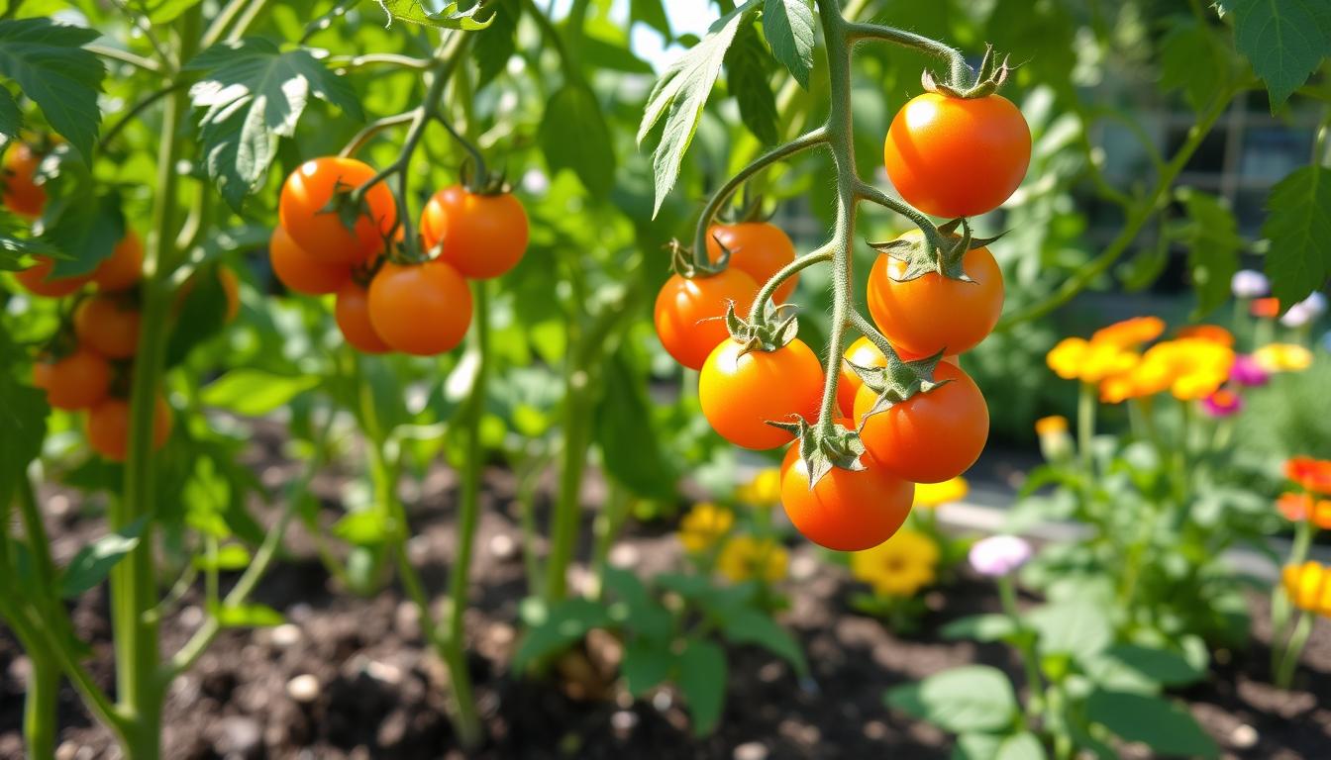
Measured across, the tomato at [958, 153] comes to 3.2 centimeters.
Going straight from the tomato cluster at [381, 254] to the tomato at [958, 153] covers 16.8 centimeters.
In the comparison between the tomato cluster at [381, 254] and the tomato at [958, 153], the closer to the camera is the tomato.
